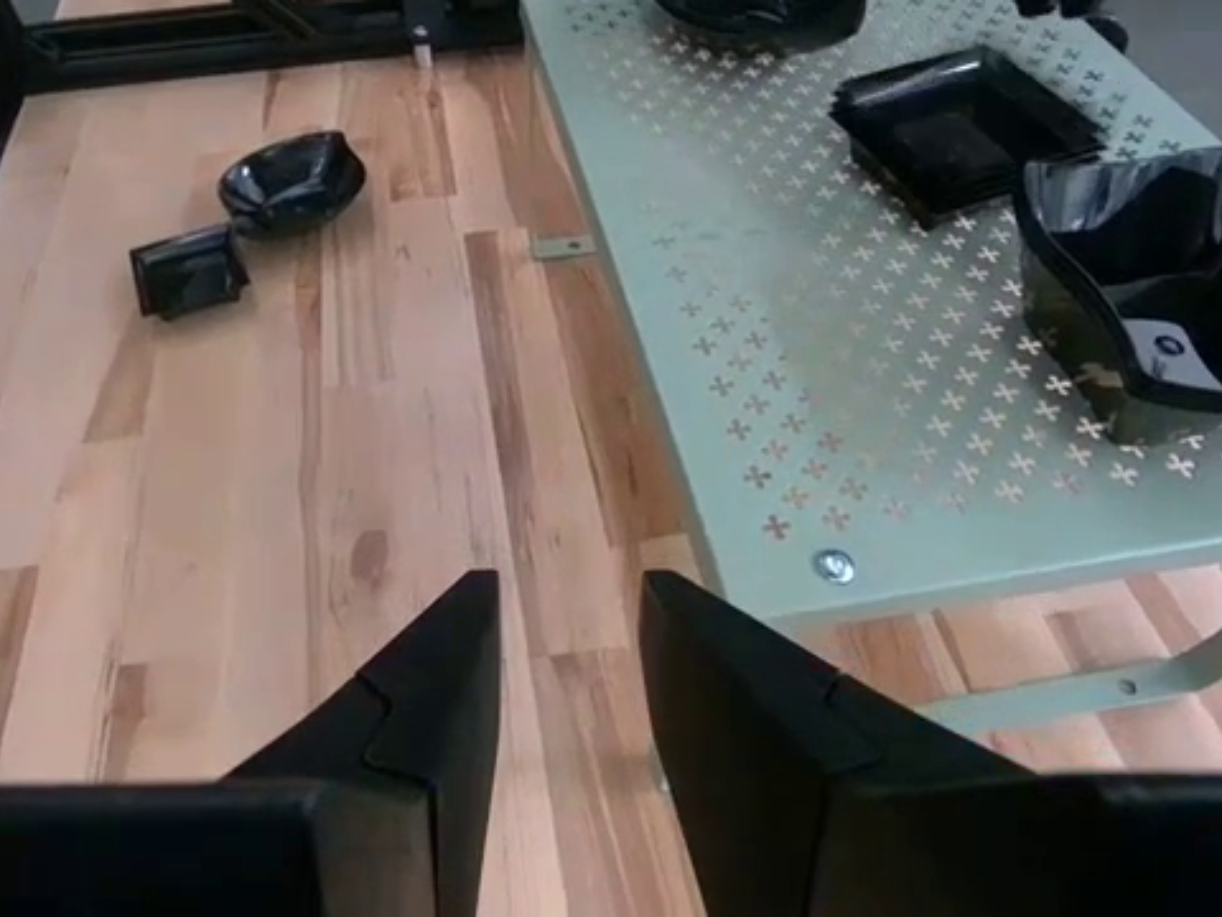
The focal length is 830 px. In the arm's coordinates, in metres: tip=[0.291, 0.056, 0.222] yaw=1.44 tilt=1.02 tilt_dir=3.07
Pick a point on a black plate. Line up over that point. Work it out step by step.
Black plate: at (948, 118)
Where the gripper would land: (591, 908)
Error right in the image ≈ 0.140 m
Error up in the image ≈ 0.219 m
Image right, in the arm's axes = (cos(yaw), sin(yaw)) = (cos(1.44), sin(1.44)) = (0.130, 0.991)
Image up, in the arm's axes = (-sin(yaw), cos(yaw)) = (-0.991, 0.130)
Move = error right × image right + error up × image up = 0.140 × (0.130, 0.991) + 0.219 × (-0.991, 0.130) = (-0.199, 0.167) m
Goal = tip + move = (0.291, 0.056) + (-0.199, 0.167) = (0.092, 0.223) m
Distance to move = √((-0.199)² + 0.167²) = 0.260 m
Lined up before the move (within 0.02 m)? 0.260 ≥ 0.02, so no
